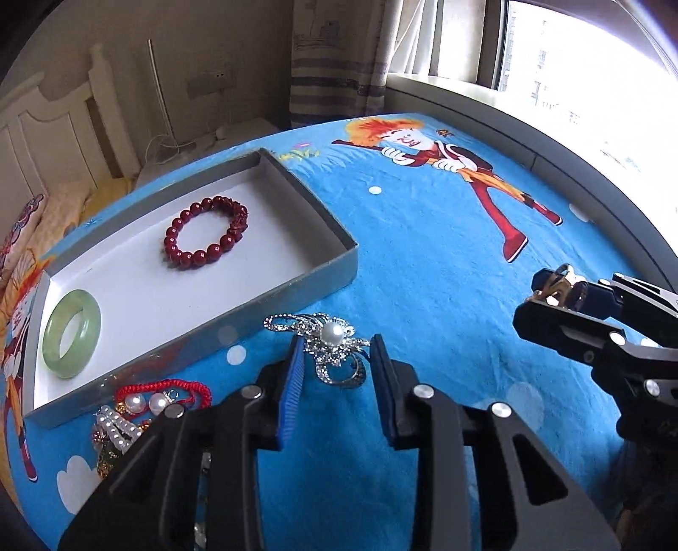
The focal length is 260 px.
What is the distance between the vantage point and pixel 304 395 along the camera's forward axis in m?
0.12

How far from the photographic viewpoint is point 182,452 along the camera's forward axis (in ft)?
0.16

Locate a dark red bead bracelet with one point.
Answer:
[203, 234]

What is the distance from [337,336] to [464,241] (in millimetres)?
139

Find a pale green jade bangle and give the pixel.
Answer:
[72, 332]

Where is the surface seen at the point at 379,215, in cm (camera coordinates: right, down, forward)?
(3.5, -5.4, 21.2)

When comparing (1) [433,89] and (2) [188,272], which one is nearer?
(2) [188,272]

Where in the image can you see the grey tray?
(296,288)

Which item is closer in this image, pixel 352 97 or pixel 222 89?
pixel 352 97

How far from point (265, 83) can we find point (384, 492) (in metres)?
1.15

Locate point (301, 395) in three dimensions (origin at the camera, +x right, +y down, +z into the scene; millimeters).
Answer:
(-19, 60, 125)

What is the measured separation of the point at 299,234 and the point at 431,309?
109 millimetres

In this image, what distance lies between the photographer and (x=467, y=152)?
1.013 feet

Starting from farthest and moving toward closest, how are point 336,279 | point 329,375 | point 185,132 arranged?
point 185,132, point 336,279, point 329,375

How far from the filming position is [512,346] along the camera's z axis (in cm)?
13.6

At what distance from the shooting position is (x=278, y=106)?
0.88 m

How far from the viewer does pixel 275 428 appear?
0.07 m

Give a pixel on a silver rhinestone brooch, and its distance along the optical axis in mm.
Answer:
[334, 349], 115 mm

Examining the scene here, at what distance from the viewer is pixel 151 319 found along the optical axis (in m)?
0.15

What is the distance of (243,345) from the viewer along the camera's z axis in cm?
14.1

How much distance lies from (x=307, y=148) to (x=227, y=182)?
0.392 feet
